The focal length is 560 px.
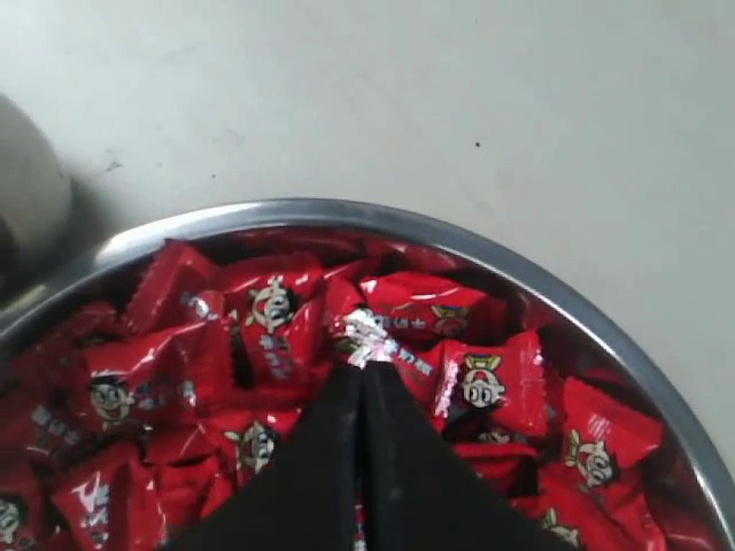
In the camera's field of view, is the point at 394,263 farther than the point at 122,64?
No

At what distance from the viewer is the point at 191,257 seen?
0.149m

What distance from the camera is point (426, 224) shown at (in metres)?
0.154

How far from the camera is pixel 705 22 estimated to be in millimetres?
215

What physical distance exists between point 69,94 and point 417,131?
0.121 metres

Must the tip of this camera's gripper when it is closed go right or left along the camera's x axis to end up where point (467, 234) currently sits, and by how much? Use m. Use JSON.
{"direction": "right", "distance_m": 0.029}

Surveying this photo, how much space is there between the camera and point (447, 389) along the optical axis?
0.509 feet

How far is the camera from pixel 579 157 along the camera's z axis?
202 millimetres

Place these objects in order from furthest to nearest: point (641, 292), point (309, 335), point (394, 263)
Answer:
point (641, 292), point (394, 263), point (309, 335)

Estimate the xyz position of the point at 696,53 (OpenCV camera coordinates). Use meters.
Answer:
(0.123, -0.074, 0.212)

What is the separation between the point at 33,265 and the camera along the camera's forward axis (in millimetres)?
154

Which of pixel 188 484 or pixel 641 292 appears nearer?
pixel 188 484

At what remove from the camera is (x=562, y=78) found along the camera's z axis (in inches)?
8.16

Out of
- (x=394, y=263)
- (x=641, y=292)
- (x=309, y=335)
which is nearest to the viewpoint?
(x=309, y=335)

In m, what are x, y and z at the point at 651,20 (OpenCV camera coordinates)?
(0.107, -0.087, 0.214)

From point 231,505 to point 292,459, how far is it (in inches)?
0.50

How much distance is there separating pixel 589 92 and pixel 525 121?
0.088ft

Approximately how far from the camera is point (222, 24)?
205mm

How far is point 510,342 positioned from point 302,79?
0.115 m

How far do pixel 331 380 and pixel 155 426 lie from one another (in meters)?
0.069

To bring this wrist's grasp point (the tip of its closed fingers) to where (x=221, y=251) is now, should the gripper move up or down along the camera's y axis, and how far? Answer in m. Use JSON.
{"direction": "up", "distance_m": 0.032}

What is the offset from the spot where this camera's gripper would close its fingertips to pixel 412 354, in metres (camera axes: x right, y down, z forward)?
(0.013, -0.004, 0.032)

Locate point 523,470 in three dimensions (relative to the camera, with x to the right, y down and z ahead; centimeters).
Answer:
(4.5, 6.2, 16.2)

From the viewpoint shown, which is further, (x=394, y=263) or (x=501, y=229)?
(x=501, y=229)

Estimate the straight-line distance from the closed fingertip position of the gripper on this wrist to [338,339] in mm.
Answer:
32

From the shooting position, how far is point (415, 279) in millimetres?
162
